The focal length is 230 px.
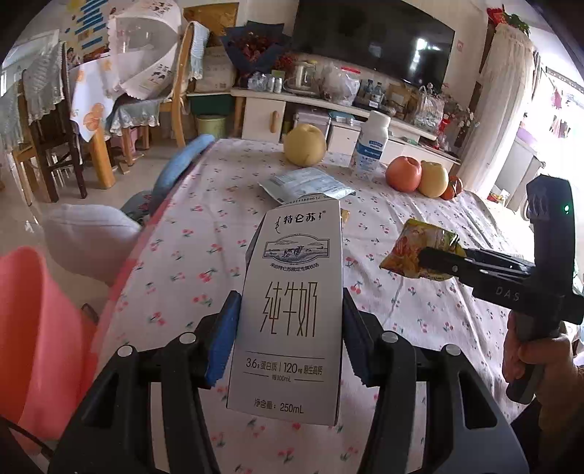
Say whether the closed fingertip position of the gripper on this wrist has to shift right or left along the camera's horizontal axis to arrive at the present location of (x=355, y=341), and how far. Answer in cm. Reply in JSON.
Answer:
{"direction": "right", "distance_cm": 2.8}

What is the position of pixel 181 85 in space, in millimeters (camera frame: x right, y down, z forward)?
(-611, -874, 955)

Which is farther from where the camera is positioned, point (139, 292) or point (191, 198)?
point (191, 198)

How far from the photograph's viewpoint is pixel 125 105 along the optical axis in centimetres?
86.4

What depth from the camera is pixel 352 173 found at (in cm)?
41.0

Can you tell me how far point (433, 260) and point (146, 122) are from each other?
4.782ft

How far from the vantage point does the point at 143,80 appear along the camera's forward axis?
74.5 cm

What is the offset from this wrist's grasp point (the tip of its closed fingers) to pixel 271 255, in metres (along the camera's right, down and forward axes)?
(-0.010, -0.025, -0.006)

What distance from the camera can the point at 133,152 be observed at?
1.272 metres

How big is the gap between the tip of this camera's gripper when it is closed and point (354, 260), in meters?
0.142

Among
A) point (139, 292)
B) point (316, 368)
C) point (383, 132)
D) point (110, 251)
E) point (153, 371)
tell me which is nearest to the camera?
point (153, 371)

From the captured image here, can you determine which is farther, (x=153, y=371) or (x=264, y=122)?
(x=264, y=122)

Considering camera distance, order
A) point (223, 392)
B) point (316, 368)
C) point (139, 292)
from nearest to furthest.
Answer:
1. point (316, 368)
2. point (223, 392)
3. point (139, 292)

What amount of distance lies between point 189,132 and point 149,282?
154.9cm

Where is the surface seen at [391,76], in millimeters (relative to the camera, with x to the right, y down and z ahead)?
(763, -1200, 1200)

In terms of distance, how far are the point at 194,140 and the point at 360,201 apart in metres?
0.337

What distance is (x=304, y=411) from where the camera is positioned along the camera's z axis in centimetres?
7.8

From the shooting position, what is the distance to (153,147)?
1.393 meters

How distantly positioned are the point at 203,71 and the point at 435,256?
5.210 ft

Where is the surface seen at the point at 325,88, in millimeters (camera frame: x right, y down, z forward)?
(224, -925, 1141)

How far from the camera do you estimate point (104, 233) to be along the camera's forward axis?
8.71 inches

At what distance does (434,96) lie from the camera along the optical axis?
1.127 metres

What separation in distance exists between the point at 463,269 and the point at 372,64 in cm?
168.7

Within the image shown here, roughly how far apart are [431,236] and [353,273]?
0.310 ft

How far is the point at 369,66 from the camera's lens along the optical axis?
116.8 centimetres

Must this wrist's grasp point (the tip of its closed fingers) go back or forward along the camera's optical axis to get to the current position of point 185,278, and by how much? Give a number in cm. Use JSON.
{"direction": "forward", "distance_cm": 6.7}

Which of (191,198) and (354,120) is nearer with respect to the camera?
(191,198)
